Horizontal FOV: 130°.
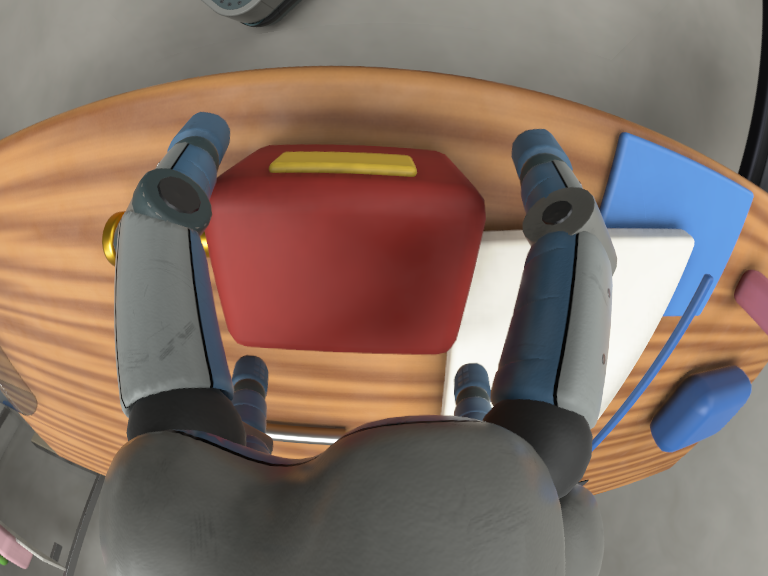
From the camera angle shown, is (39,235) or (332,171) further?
(39,235)

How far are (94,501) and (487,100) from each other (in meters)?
3.39

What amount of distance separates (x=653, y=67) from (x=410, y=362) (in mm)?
1226

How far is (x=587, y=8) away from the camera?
609 millimetres

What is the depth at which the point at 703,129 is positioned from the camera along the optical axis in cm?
76.9

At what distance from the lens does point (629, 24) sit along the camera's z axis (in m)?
0.61

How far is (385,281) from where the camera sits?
138 millimetres

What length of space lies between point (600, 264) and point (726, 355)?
0.60 meters

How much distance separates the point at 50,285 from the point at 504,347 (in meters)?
0.42

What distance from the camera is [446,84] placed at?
0.17 metres

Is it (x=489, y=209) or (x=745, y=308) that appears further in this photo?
(x=745, y=308)

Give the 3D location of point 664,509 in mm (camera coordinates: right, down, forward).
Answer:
(1661, 1312, 1187)

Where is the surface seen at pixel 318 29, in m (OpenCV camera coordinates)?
(-0.169, -0.669, 0.682)

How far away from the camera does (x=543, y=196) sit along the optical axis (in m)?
0.08

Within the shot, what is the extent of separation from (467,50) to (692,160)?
0.76 meters

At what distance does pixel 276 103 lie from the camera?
172mm

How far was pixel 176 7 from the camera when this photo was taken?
58.5cm

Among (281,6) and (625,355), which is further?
(281,6)

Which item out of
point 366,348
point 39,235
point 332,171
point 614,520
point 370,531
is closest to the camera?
point 370,531

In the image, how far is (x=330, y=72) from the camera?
0.17 meters

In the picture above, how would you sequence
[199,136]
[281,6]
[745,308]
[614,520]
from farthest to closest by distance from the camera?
[614,520] → [281,6] → [745,308] → [199,136]

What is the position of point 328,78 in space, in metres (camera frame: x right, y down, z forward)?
(-0.032, -0.120, 0.166)

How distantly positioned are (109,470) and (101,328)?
1.146ft
